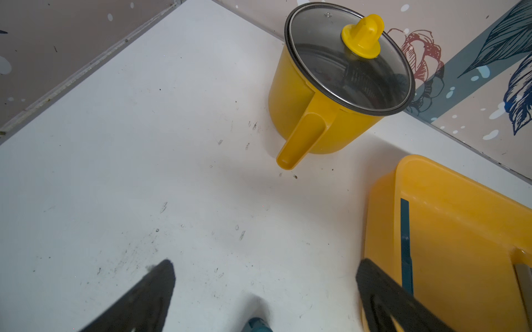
Input: Quick check: width of the handle at column 320, row 113?
Output: about 27 millimeters
Input: need distance the yellow knob at column 361, row 36 to the handle at column 320, row 113
Output: about 95 millimeters
Input: The handle at column 320, row 113 — how long is it?
Output: about 96 millimeters
